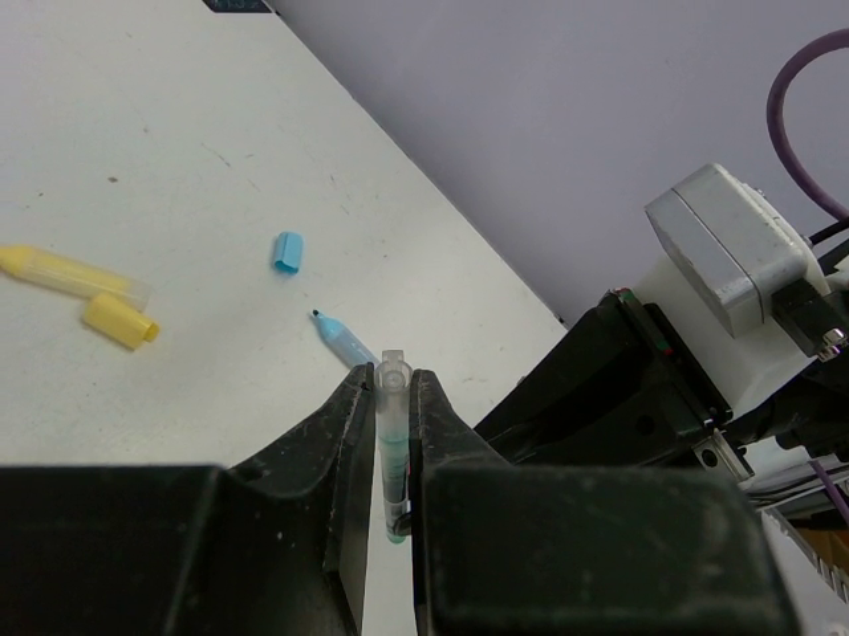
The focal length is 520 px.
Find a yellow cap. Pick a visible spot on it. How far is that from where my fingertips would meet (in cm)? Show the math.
Where the fingertips would meet: pixel (395, 381), depth ~ 14.9 cm
Yellow cap: pixel (108, 314), depth ~ 34.3 cm
Forward = object depth - fingertip depth = 34.3 - 14.9 = 19.4 cm
Right of the fingertips ~ -19.8 cm
Down from the fingertips ~ -2.2 cm
Distance = sqrt(forward**2 + right**2 + down**2) = sqrt(19.4**2 + (-19.8)**2 + (-2.2)**2) = 27.8 cm
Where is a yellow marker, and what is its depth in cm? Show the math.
Pixel: (36, 265)
Opposite edges: (68, 292), (78, 261)
Span in the image = sqrt((78 - 68)**2 + (292 - 261)**2) = 33 px
Physical span ~ 2.2 cm
Distance from the camera = focal length * physical span / span in the image = 520 * 2.2 / 33 = 34.7 cm
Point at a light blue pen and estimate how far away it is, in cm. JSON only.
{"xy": [337, 337], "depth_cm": 46.0}
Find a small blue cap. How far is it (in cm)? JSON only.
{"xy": [289, 241], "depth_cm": 47.8}
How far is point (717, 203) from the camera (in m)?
0.15
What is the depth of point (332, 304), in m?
0.49
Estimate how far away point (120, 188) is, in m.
0.42
